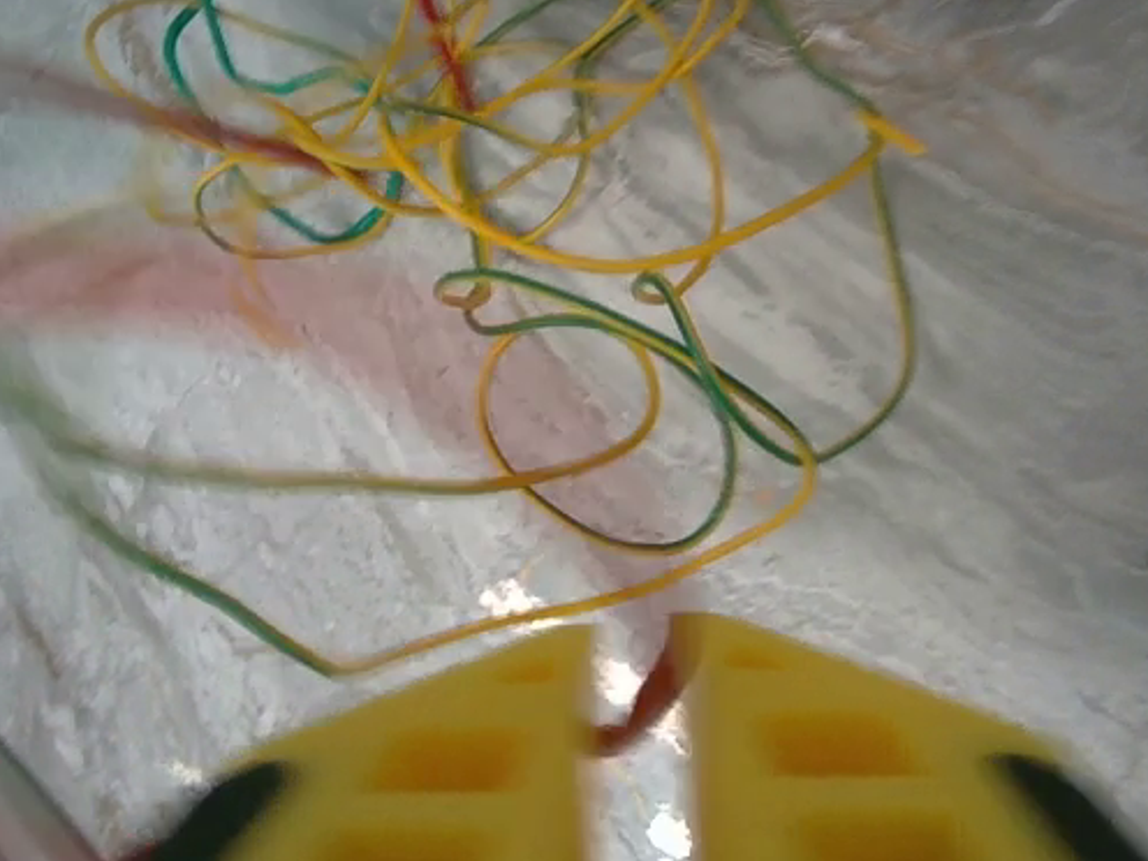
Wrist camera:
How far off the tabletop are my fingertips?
8.1 centimetres.
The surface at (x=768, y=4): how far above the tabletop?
0.0 centimetres.
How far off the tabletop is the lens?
16.9 centimetres.
